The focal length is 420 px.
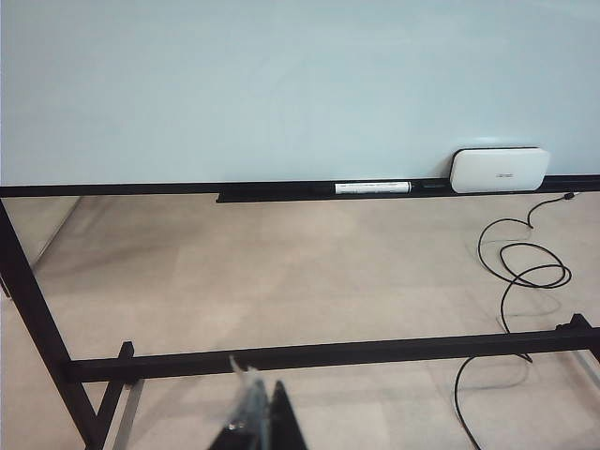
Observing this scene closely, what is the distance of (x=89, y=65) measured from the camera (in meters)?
0.497

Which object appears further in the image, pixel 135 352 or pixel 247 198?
pixel 135 352

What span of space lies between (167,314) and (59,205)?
93.0 centimetres

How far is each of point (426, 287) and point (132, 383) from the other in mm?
942

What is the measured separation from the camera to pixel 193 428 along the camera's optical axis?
3.359 feet

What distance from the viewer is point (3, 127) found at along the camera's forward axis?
529 millimetres

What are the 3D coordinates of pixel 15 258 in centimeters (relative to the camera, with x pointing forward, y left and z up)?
(63.9, 43.8, -4.8)

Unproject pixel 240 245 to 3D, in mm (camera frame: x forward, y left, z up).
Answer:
(1651, 263, -74)

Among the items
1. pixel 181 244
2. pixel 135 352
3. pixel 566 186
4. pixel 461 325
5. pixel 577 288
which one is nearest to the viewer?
pixel 566 186

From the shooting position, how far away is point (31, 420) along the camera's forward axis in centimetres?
104.3

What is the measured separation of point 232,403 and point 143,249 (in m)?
0.789

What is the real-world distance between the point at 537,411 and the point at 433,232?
78.6 cm

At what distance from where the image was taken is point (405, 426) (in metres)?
1.028

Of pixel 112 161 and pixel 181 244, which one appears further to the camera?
pixel 181 244

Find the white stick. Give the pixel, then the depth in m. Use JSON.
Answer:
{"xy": [372, 187], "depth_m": 0.600}

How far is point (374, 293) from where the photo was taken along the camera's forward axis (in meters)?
1.413

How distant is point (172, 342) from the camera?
1246 millimetres

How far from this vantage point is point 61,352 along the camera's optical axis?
763 millimetres
